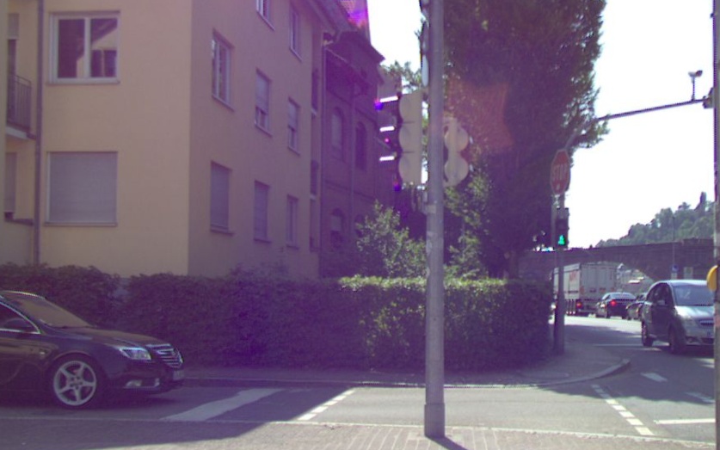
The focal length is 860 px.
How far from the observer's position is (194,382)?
45.1ft

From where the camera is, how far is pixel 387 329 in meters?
15.8

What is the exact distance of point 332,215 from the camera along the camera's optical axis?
3037 centimetres

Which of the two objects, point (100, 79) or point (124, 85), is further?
point (100, 79)

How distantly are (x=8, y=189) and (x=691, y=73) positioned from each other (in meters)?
13.9

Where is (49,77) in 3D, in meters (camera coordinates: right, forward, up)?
(-6.26, 17.96, 2.88)

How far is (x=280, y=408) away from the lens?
35.6 ft

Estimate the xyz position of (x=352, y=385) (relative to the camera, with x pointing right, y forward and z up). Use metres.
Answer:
(-0.11, 13.52, -2.46)

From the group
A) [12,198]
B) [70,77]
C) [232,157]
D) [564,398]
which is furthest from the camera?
[70,77]

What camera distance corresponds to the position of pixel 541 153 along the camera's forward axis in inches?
761

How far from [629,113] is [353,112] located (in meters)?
16.7

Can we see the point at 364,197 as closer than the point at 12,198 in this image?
No

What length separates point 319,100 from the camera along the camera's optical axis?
2923 centimetres

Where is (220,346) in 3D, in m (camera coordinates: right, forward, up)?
(-2.44, 15.29, -2.10)

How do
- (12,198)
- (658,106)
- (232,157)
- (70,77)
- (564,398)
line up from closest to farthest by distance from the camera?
(564,398) → (658,106) → (12,198) → (232,157) → (70,77)

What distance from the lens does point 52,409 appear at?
1061cm

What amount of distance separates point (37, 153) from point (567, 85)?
37.3 feet

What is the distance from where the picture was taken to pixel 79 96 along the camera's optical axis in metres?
17.7

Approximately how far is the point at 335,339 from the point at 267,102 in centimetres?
978

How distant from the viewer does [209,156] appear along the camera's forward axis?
60.4ft

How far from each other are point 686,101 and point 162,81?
10419 mm

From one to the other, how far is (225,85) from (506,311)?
29.0ft

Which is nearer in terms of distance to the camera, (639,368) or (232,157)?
(639,368)
